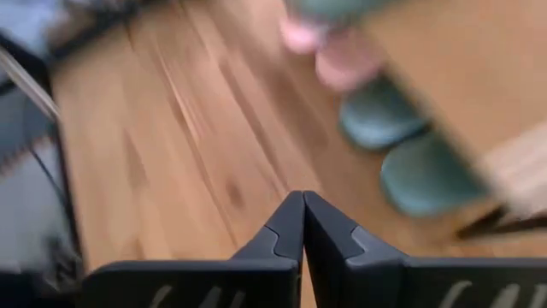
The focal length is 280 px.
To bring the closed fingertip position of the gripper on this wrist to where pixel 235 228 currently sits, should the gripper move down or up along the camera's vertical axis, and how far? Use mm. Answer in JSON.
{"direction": "down", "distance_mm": 82}

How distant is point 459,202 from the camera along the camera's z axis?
300mm

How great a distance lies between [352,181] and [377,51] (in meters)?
0.169

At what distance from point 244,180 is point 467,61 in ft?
0.952

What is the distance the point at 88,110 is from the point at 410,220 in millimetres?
589

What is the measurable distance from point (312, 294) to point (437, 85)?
0.260m

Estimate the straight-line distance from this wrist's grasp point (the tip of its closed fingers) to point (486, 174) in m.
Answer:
0.155

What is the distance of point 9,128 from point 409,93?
0.745 metres

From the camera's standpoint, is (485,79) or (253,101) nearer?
(485,79)

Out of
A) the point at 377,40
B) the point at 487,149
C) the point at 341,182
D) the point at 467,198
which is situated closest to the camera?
the point at 487,149

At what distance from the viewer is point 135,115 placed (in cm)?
49.9

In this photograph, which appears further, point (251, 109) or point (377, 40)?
point (251, 109)

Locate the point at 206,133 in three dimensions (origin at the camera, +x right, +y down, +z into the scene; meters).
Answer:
(-0.116, -0.034, 0.445)

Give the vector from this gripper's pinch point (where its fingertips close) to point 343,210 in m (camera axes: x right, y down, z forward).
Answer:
(0.070, 0.052, 0.241)

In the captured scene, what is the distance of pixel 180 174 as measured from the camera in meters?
0.431

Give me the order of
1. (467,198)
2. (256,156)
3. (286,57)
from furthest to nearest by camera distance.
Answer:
(286,57)
(256,156)
(467,198)

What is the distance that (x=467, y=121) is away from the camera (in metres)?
0.205

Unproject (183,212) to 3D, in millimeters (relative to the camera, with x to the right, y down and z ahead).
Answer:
(-140, 84, 407)

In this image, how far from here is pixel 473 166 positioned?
19.9 centimetres

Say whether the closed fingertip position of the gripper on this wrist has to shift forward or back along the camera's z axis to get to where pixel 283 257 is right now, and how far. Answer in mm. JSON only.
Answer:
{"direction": "back", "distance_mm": 50}

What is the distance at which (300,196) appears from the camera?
0.100 metres

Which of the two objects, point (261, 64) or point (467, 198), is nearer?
point (467, 198)

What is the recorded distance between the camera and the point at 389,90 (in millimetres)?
366

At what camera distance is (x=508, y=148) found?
0.628 ft

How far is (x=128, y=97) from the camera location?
51.9 cm

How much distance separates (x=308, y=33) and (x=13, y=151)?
23.82 inches

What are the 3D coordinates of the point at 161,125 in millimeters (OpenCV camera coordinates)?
(-202, -51, 475)
